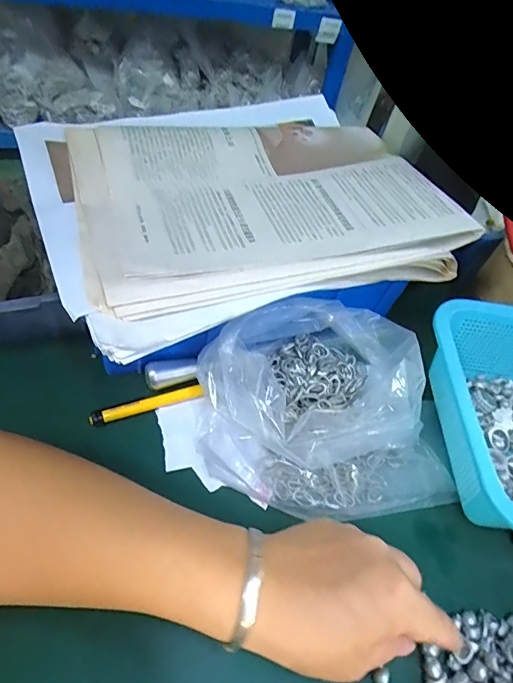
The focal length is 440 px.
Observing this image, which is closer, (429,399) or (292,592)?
(292,592)

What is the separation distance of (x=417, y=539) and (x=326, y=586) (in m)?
0.130

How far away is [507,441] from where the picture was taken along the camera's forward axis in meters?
0.369

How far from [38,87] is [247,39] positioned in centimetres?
71.2

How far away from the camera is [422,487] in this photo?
13.17 inches

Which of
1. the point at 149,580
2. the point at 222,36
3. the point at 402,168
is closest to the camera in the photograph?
the point at 149,580

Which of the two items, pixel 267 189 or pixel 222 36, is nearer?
pixel 267 189

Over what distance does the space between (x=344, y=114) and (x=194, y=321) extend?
1.707 m

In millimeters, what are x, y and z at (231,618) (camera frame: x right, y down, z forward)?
(-11, 127, 199)

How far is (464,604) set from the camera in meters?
0.292

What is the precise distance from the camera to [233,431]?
324 millimetres

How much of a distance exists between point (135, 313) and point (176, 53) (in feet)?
4.901

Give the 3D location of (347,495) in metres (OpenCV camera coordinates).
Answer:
(0.066, 0.111, 0.315)

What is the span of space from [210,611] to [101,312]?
0.169m

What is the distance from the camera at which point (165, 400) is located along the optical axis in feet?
1.103

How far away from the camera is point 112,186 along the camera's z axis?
317 millimetres

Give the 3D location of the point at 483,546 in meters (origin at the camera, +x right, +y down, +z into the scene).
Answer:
(0.166, 0.151, 0.319)

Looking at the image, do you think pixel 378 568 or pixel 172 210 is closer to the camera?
pixel 378 568

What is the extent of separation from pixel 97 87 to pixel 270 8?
24.91 inches

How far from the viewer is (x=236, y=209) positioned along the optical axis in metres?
0.326

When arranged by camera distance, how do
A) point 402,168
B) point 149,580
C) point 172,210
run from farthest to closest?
point 402,168 > point 172,210 > point 149,580

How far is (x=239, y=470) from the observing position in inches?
12.44

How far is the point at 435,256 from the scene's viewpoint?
327 millimetres
